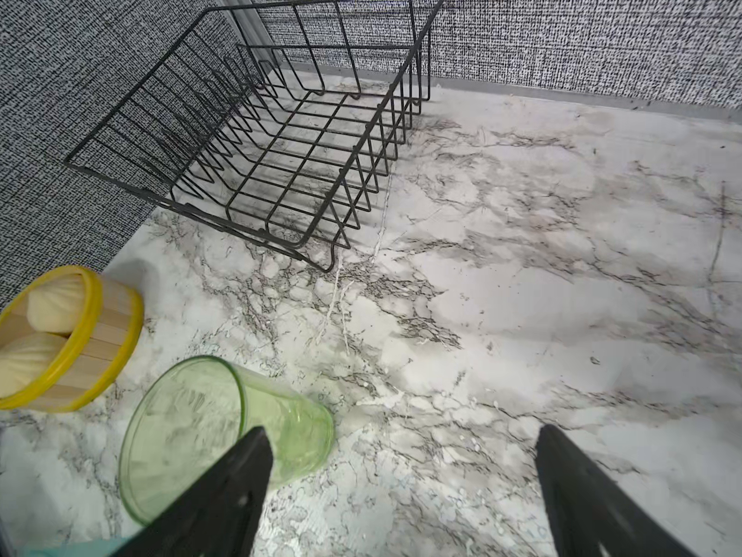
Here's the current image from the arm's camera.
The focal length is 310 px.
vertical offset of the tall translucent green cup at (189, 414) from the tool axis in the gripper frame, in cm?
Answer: Shift 8.5 cm down.
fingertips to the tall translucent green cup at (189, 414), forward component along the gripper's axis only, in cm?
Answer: Roughly 8.2 cm.
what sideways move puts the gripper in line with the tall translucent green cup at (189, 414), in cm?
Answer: Approximately 14.4 cm to the left.
